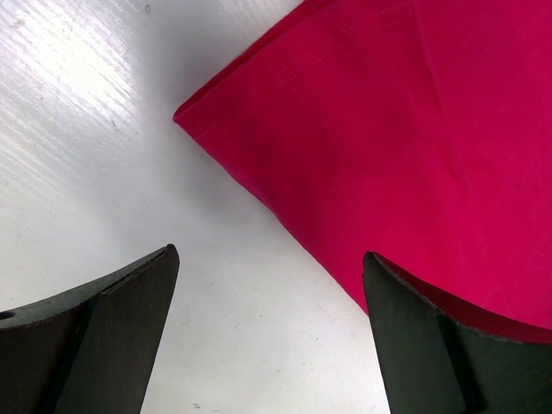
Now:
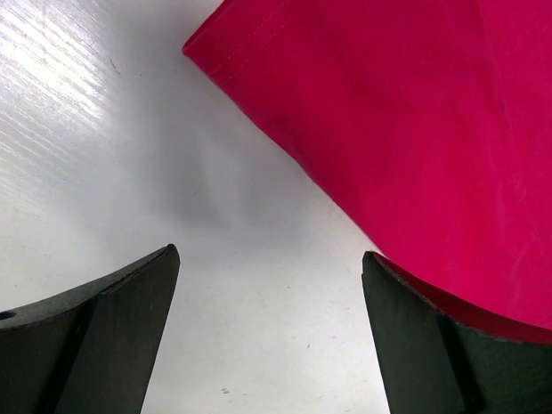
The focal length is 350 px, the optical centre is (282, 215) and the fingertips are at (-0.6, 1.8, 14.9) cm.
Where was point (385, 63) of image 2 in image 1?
[355, 132]
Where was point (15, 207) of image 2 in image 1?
[18, 233]
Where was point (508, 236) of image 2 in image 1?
[471, 285]
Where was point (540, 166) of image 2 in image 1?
[500, 226]
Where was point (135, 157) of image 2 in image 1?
[128, 198]
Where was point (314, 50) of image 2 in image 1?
[292, 120]
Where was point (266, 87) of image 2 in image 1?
[247, 150]
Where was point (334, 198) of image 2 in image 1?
[305, 245]
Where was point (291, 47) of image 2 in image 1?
[271, 118]
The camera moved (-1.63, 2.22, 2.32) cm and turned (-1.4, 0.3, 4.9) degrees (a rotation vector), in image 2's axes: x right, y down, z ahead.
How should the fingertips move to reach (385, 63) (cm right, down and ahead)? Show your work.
Match in image 1: (355, 132)
Lens distortion: small
Corrected for the turn = (355, 132) rotated by (1.4, -0.3, -4.9) degrees = (346, 117)
Parallax in y = 117 - 63 = 54 px
Pixels from centre = 117 - 215 = -98 px
Depth = (focal length · move down - pixels from centre · move ahead) / parallax = (350 · 2.22 - (-98) · 2.32) / 54 = (777 - (-227.36)) / 54 = 1004.36 / 54 = 18.6 cm
Right of the camera = (x - centre x) · depth / focal length = (385 - 282) · 18.6 / 350 = 5.5 cm
Down from the camera = (y - centre y) · depth / focal length = (63 - 215) · 18.6 / 350 = -8.1 cm
From the fingertips = (right, down, depth) - fingertips = (5.5, -8.1, 18.6) - (-0.6, 1.8, 14.9) = (6.1, -9.9, 3.7) cm
If I closed now, would that point be between the fingertips? no
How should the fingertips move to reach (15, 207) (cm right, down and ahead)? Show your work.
Match in image 1: (18, 233)
Lens distortion: small
Corrected for the turn = (18, 233) rotated by (1.4, -0.3, -4.9) degrees = (18, 247)
Parallax in y = 247 - 207 = 40 px
Pixels from centre = 247 - 215 = 32 px
Depth = (focal length · move down - pixels from centre · move ahead) / parallax = (350 · 2.22 - 32 · 2.32) / 40 = (777 - 74.24) / 40 = 702.76 / 40 = 17.6 cm
Right of the camera ≈ -13.6 cm
Down from the camera ≈ -0.4 cm
From the fingertips = (right, down, depth) - fingertips = (-13.6, -0.4, 17.6) - (-0.6, 1.8, 14.9) = (-13.0, -2.2, 2.7) cm
If I closed now, would that point be between the fingertips? no
